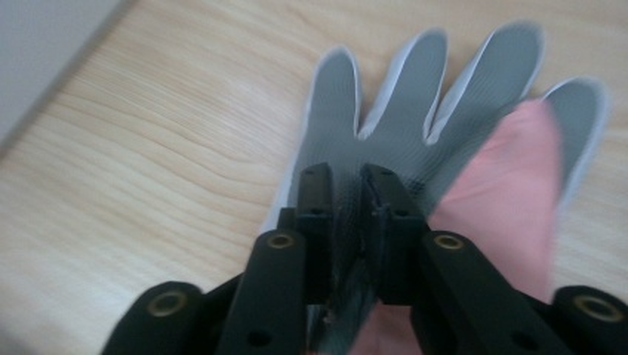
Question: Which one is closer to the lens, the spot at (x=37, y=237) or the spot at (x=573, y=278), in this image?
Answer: spot at (x=573, y=278)

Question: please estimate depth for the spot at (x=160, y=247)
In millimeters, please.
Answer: 148

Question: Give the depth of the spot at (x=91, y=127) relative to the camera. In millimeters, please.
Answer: 174

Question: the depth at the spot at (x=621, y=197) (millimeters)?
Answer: 137

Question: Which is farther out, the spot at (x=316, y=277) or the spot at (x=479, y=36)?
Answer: spot at (x=479, y=36)

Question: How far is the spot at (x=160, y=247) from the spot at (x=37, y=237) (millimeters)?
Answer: 63

